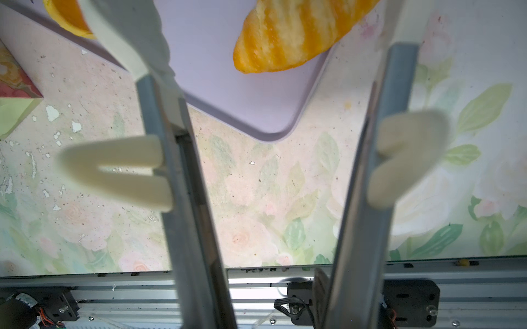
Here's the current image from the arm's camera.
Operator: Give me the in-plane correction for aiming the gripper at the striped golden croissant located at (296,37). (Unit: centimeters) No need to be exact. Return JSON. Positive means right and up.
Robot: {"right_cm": 2, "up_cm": 11}
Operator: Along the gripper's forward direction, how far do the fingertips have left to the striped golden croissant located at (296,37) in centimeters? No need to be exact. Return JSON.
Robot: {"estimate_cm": 11}
